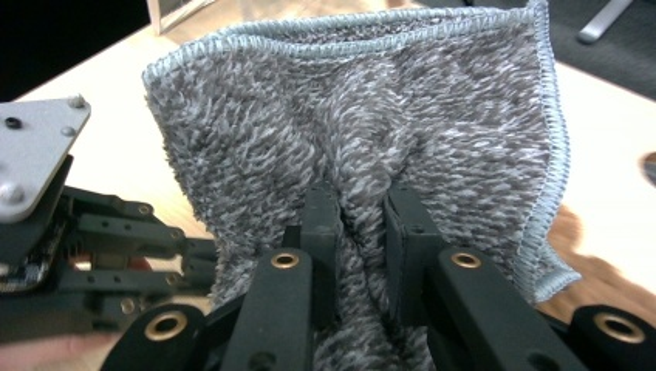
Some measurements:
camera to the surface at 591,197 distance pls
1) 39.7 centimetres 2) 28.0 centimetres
2)
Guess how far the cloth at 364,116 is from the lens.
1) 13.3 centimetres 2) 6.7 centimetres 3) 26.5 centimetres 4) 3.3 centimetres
1)
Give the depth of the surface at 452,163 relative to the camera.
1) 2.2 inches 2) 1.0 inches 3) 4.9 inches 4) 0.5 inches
3)
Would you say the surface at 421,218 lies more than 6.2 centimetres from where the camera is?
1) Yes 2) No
1)
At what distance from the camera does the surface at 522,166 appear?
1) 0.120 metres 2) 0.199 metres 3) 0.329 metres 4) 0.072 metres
1)
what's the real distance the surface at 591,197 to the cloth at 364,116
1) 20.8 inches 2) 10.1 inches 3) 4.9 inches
2)
